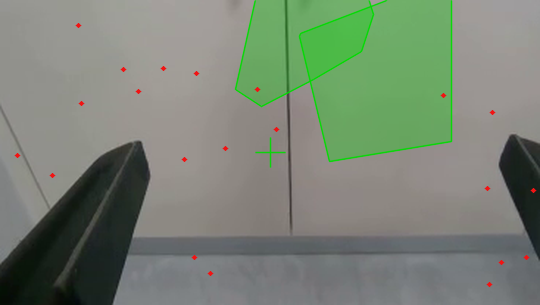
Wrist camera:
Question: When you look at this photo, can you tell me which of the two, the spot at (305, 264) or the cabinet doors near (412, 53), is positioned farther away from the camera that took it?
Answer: the spot at (305, 264)

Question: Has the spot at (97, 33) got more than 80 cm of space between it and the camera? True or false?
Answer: false

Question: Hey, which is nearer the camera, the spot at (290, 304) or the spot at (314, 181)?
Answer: the spot at (314, 181)

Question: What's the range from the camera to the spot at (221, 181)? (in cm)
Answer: 77.0 cm

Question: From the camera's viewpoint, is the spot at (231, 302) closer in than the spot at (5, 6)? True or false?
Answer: false

